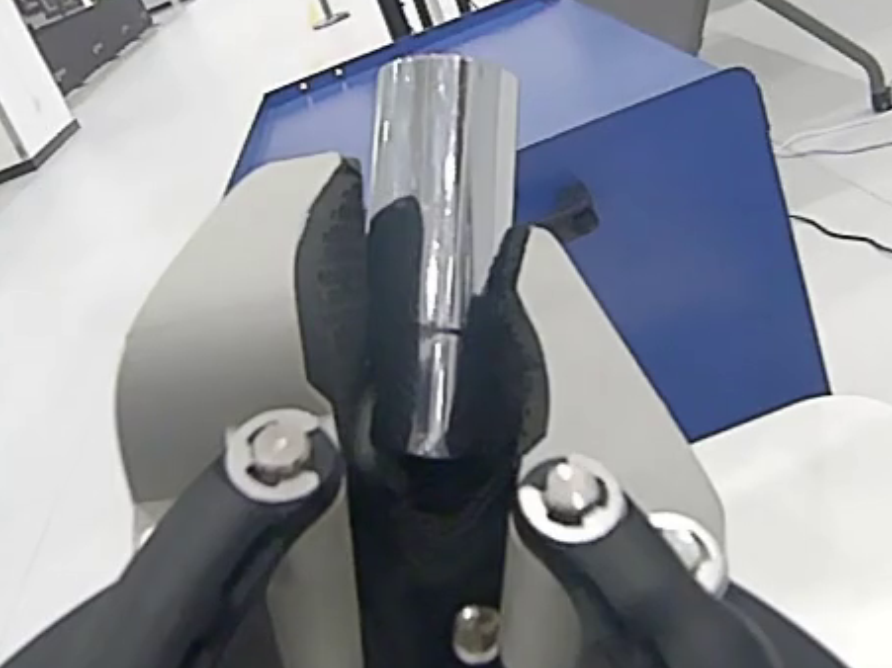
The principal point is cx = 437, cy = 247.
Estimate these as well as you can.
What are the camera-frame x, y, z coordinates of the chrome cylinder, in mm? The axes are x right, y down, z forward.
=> 1, -2, 120
